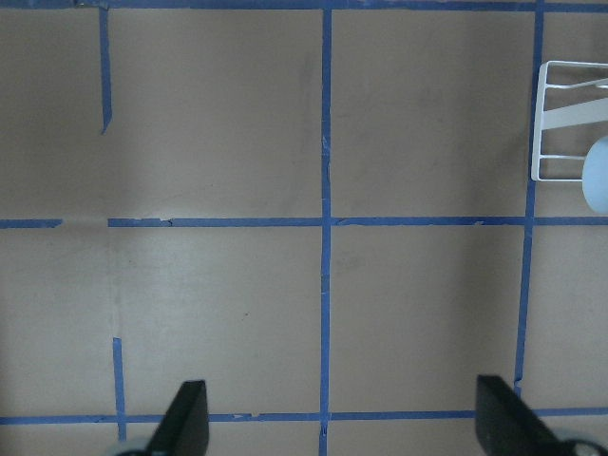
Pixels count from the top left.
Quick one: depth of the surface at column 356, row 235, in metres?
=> 0.512
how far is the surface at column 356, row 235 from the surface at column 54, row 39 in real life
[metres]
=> 0.394
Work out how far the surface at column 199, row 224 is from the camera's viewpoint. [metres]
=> 0.505
